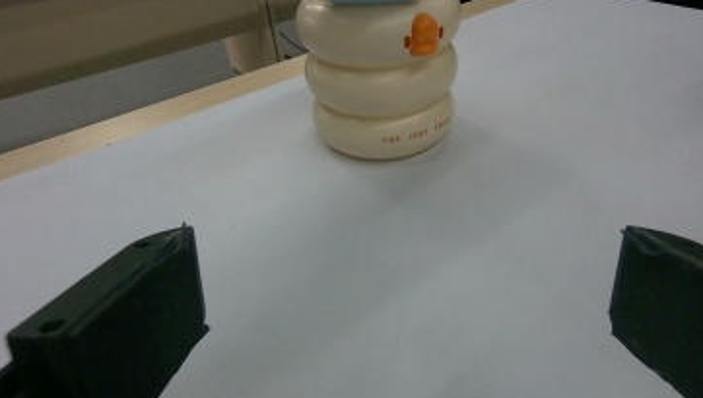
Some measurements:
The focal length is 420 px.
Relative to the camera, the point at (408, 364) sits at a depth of 17.5 cm.
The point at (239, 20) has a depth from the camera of 166.7 cm.
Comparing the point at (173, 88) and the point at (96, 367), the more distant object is the point at (173, 88).
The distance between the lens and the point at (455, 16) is 25.0 cm.
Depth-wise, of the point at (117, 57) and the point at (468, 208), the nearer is the point at (468, 208).
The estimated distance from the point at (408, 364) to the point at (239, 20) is 173.7 cm.
